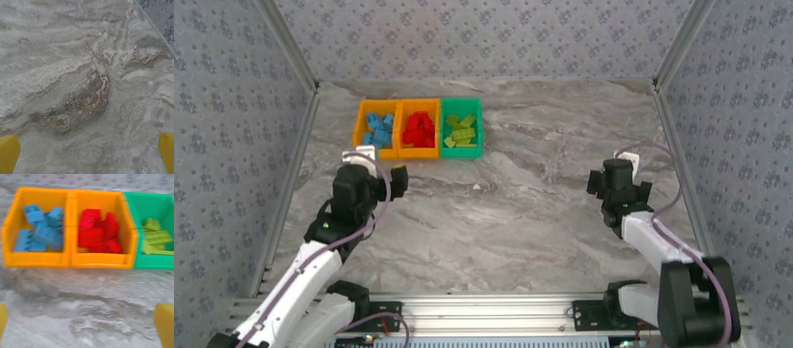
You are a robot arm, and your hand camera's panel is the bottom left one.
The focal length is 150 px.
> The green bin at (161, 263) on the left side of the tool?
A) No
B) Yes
A
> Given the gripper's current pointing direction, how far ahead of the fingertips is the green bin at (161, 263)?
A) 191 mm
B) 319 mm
A
